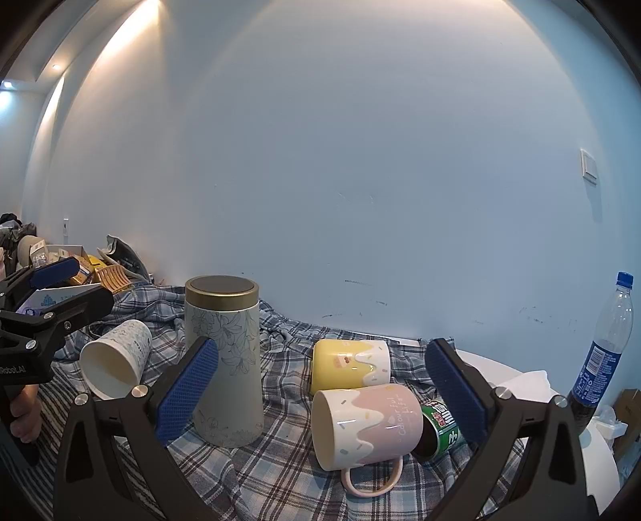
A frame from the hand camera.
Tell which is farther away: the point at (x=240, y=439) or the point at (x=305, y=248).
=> the point at (x=305, y=248)
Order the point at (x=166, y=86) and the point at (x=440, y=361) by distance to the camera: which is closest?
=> the point at (x=440, y=361)
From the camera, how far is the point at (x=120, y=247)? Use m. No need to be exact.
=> 0.56 metres
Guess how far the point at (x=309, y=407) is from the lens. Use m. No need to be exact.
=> 0.27 metres
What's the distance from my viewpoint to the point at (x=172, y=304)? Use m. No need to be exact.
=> 0.46 metres
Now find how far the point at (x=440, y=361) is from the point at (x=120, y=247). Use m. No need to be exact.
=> 0.80 metres
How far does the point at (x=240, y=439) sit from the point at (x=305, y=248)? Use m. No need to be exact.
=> 0.41 metres
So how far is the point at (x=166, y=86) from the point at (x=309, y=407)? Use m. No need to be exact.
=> 0.96 metres
